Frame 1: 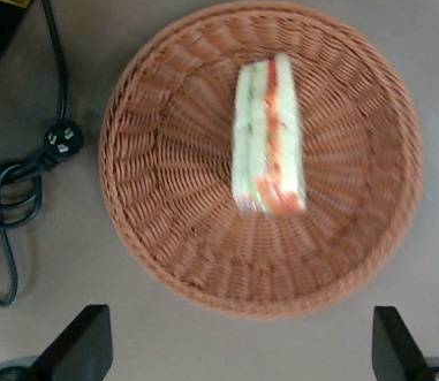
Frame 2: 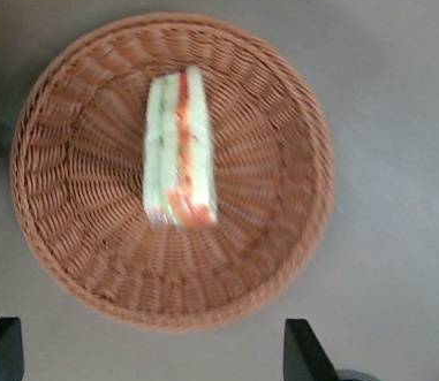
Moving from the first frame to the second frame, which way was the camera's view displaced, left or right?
Right

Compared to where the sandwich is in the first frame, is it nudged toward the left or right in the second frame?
Left

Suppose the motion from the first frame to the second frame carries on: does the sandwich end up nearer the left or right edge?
Left

